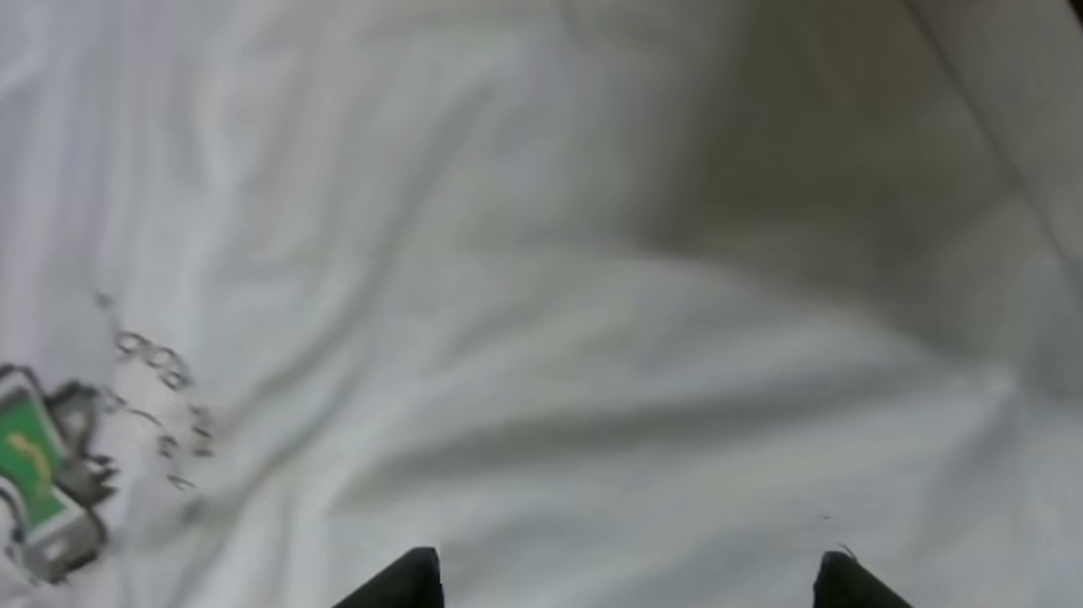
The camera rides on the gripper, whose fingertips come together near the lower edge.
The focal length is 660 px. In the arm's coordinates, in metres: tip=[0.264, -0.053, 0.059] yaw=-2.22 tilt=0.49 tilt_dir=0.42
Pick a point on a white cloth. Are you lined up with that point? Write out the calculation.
White cloth: at (660, 294)
Spot straight below the gripper: (755, 452)
Error right in the picture ≈ -0.026 m
Error up in the picture ≈ 0.037 m
Picture right, in the arm's axes = (cos(yaw), sin(yaw)) = (cos(-2.22), sin(-2.22)) = (-0.605, -0.797)
Picture up, in the arm's axes = (-sin(yaw), cos(yaw)) = (0.797, -0.605)
Move = error right * picture right + error up * picture up = -0.026 * (-0.605, -0.797) + 0.037 * (0.797, -0.605) = (0.045, -0.002) m
Goal = tip + move = (0.264, -0.053) + (0.045, -0.002) = (0.309, -0.055) m
Distance to move = sqrt(0.045^2 + (-0.002)^2) = 0.045 m
Lined up (within 0.02 m)? 0.045 >= 0.02, so no
